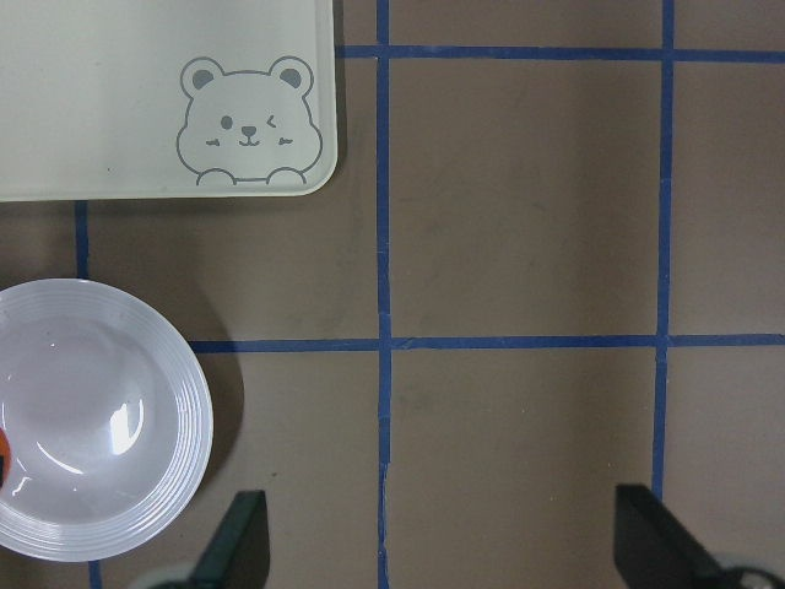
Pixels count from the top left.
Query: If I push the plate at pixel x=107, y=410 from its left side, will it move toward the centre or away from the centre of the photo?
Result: toward the centre
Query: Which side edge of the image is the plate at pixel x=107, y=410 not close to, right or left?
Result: right
